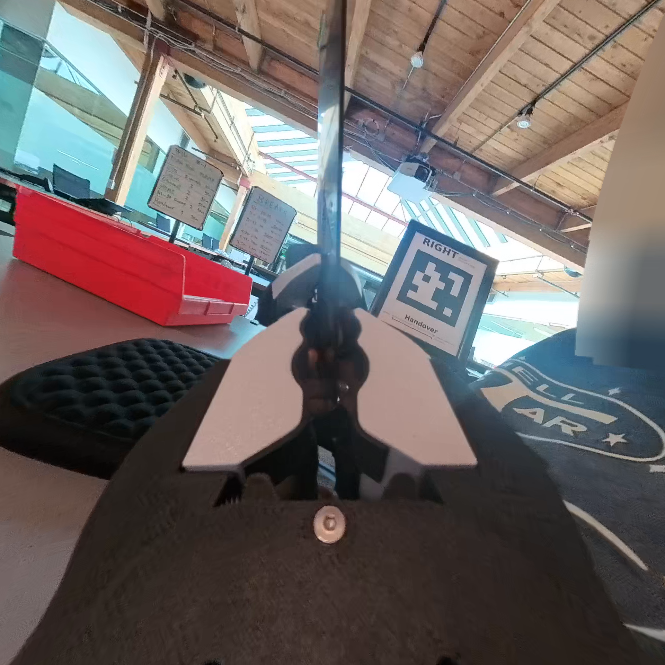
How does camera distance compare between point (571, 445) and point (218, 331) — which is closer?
point (571, 445)

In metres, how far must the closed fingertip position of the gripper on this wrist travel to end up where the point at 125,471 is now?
0.102

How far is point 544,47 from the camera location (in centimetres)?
232.6

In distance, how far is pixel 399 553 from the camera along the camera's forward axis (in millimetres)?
46

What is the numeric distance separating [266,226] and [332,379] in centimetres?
149.5

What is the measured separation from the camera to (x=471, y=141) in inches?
144.51

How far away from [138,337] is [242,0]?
13.937 feet

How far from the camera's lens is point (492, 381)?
0.870ft

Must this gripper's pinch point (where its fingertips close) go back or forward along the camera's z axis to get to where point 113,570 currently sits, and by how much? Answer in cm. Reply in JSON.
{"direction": "back", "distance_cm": 9.6}

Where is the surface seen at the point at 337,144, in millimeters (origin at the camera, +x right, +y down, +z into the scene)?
(2, -74, 110)

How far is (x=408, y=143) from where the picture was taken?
13.004ft

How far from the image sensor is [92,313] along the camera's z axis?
33.2 cm

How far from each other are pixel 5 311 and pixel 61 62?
6.244 meters

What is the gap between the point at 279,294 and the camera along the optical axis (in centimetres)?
18.1

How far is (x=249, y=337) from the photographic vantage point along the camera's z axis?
52.3 cm

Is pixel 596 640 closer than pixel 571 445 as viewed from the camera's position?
Yes

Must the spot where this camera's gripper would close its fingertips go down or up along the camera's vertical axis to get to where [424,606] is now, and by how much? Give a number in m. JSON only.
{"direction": "down", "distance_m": 0.050}

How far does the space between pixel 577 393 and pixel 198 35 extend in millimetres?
5611

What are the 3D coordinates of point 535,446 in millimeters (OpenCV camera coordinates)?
(133, 75, 183)

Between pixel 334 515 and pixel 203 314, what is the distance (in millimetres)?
447

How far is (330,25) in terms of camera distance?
112mm

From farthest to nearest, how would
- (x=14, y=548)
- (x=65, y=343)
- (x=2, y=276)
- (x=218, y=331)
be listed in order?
1. (x=218, y=331)
2. (x=2, y=276)
3. (x=65, y=343)
4. (x=14, y=548)

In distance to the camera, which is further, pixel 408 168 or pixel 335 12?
pixel 408 168

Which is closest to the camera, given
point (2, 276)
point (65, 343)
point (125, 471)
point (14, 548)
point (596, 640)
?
point (596, 640)

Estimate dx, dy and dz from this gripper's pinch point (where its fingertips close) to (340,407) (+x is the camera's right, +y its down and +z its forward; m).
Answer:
(0.006, 0.058, 0.037)

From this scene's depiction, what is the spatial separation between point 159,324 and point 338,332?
1.152 ft

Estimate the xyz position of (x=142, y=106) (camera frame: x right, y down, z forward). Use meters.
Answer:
(-2.555, -3.034, 3.745)
